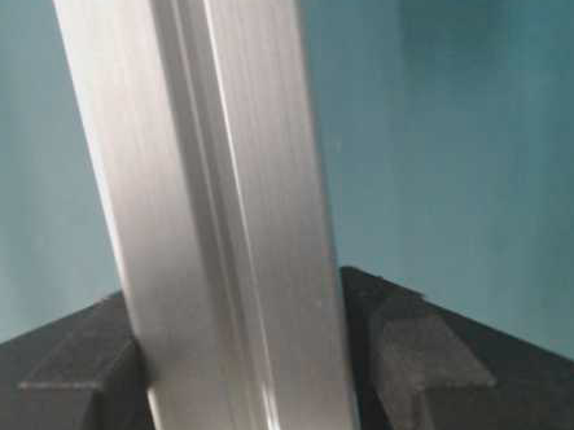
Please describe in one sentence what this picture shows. The picture is a close view of a long, silvery metal bar with a groove along its length, set against a blurred blue-green background, with dark gripper parts at the lower edge.
i need the depth for the rail at 209,185
Use cm. Round it. Digits only. 11
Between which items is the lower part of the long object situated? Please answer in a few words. Between the two dark gripper fingers.
dist the spot at 42,172 to the spot at 182,140? Use cm. Round it. Digits only. 25
Depth estimate for the spot at 158,276, please. Use cm. Round it. Digits only. 11
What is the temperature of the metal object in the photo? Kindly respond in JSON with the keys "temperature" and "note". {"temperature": null, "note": "The temperature cannot be determined from the photo."}
whats closer to the camera the spot at 556,110 or the spot at 182,140 spot at 182,140
